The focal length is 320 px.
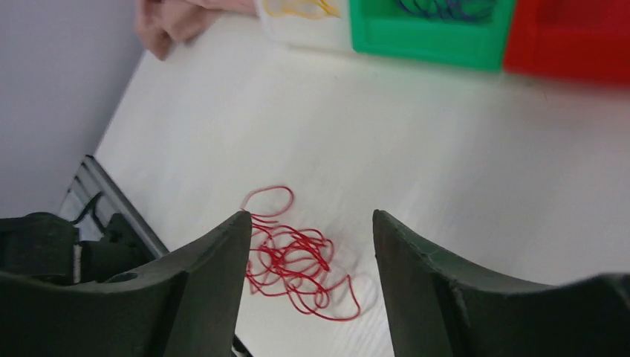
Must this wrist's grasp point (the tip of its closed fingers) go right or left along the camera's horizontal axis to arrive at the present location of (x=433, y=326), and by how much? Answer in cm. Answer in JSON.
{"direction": "right", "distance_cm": 3.0}

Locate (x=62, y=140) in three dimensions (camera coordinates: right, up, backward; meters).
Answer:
(-0.462, 0.073, -0.586)

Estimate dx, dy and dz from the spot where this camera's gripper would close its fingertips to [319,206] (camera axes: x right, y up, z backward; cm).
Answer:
(0.7, -0.8, -14.4)

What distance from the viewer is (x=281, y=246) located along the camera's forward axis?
1.003 feet

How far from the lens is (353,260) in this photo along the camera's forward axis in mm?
263

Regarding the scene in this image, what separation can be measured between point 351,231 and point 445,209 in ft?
0.253

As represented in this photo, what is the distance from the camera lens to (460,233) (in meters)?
0.224

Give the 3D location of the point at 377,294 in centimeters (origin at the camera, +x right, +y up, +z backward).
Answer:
(4.9, -8.8, -24.6)

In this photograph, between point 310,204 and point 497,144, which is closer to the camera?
point 497,144

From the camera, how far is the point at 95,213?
0.518 metres

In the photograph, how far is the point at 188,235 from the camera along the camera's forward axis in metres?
0.387

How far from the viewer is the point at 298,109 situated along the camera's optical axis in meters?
0.338

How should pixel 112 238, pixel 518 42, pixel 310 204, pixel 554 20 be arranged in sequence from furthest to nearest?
pixel 112 238 → pixel 310 204 → pixel 554 20 → pixel 518 42

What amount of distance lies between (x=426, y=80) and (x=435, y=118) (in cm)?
3.6

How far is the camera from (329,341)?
0.257 metres

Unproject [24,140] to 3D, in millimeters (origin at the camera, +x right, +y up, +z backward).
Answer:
(-498, 66, -548)

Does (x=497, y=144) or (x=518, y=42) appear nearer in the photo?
(x=518, y=42)

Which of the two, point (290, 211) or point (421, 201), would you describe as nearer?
point (421, 201)

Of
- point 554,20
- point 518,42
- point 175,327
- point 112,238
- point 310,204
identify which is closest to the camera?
point 175,327

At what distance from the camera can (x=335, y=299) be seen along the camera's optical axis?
0.263m

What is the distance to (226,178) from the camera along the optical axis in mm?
373

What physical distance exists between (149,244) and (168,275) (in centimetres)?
38.9

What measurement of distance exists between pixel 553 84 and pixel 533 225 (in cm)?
9.7

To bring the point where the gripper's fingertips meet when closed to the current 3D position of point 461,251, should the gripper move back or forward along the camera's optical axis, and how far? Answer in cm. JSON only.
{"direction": "forward", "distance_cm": 7.1}

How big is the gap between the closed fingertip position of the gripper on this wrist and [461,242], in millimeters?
130

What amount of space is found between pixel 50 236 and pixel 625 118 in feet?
1.604

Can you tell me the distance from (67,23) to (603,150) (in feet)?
2.337
